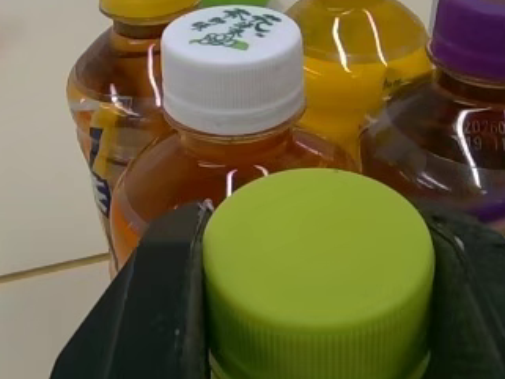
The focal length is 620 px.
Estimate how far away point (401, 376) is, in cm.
7.8
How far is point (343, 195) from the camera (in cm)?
9.3
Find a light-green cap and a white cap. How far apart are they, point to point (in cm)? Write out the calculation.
Light-green cap: pixel (318, 257), depth ≈ 8.1 cm
White cap: pixel (230, 57), depth ≈ 12.0 cm
Difference in the image plane ≈ 3.5 cm
Depth difference = 12.0 - 8.1 = 3.9 cm
Straight-line distance = √(difference in the image plane² + depth difference²) = √(3.5² + 3.9²) = 5.2 cm
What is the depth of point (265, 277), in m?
0.078
